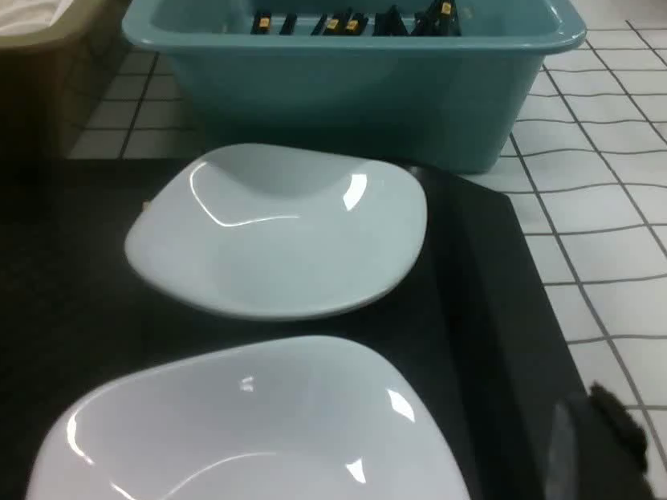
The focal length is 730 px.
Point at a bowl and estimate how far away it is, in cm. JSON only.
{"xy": [270, 435], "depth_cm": 26.1}
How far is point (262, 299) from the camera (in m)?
0.319
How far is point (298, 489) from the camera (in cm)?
24.8
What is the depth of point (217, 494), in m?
0.246
